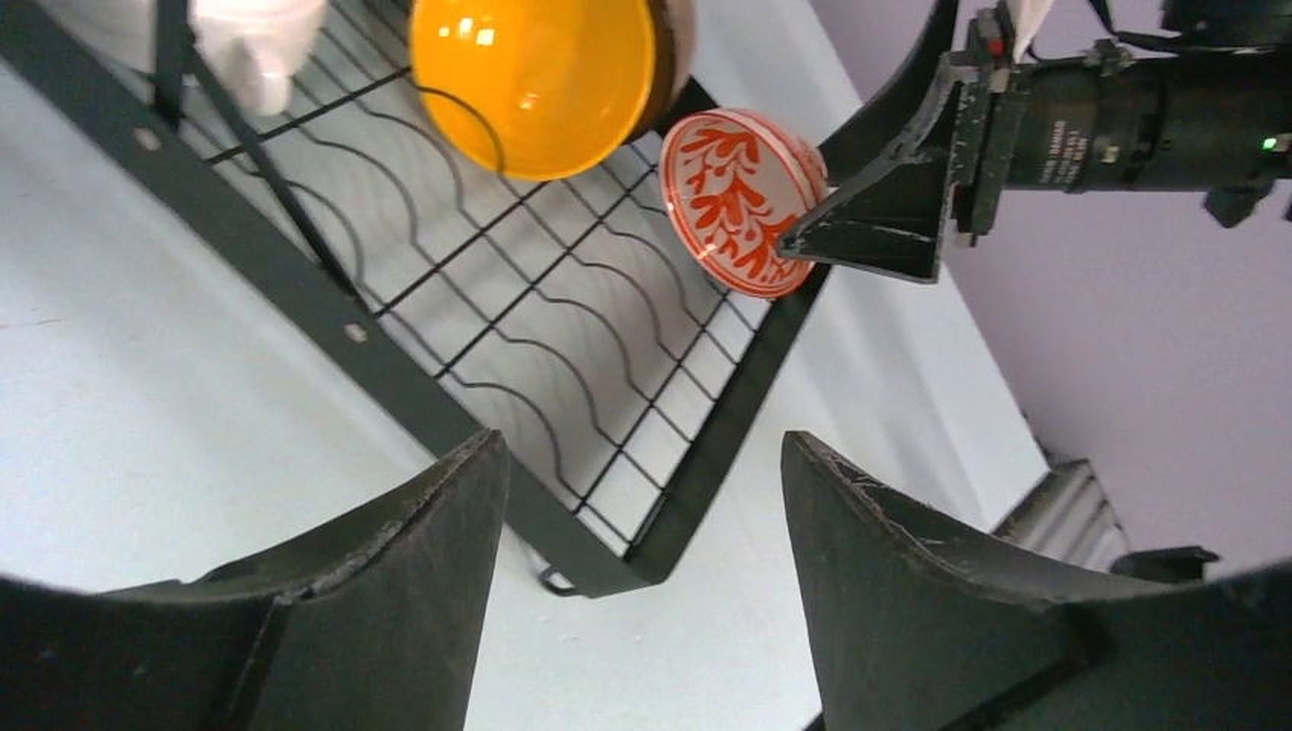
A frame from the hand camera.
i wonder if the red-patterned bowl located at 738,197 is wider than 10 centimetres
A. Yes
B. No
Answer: B
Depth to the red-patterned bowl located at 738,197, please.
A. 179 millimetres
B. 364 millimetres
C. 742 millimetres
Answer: B
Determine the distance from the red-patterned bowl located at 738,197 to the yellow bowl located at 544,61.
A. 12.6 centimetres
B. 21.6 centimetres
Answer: A
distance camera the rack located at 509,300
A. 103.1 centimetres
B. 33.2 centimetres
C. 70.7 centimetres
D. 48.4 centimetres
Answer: B
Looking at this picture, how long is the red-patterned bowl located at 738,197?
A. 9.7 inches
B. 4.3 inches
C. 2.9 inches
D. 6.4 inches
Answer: B
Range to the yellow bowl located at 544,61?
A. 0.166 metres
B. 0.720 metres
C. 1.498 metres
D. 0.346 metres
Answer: D
